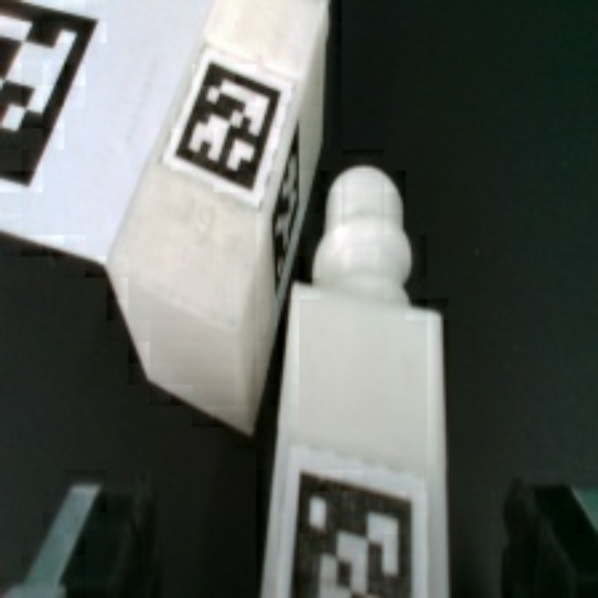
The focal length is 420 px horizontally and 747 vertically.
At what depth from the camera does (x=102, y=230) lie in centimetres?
12.6

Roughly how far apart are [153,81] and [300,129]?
67mm

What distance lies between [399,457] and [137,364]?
2.86 inches

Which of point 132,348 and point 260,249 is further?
point 132,348

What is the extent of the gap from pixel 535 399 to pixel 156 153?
101 millimetres

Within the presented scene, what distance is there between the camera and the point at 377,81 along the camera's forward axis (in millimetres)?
149

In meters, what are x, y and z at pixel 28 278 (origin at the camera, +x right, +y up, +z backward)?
(-0.079, 0.002, -0.121)

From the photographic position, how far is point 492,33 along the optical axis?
157 mm

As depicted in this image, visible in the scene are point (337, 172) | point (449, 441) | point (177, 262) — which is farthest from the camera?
point (337, 172)

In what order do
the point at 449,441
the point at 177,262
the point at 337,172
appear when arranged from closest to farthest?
1. the point at 177,262
2. the point at 449,441
3. the point at 337,172

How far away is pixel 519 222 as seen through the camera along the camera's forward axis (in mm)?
130

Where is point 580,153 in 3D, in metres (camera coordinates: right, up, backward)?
(0.091, 0.026, -0.139)

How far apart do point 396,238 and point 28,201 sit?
0.365 ft

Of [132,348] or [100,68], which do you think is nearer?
[132,348]

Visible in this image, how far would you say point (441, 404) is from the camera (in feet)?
0.255

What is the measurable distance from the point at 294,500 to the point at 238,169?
4.5 centimetres

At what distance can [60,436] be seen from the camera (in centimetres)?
10.7

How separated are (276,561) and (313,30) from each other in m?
0.076

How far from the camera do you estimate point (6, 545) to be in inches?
3.85

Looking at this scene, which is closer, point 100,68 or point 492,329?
point 492,329

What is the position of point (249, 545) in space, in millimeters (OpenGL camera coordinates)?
(-12, -33, -98)

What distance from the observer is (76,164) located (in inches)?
5.29

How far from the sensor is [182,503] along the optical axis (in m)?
0.101
